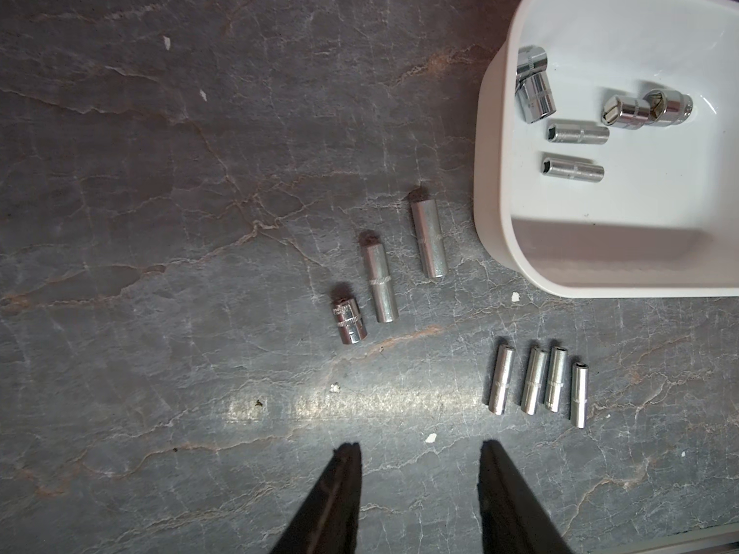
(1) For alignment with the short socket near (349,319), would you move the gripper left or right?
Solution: left
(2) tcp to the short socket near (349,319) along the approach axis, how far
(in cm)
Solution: 10.7
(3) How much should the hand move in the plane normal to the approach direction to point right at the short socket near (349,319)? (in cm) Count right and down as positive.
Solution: (-4.3, 2.9)
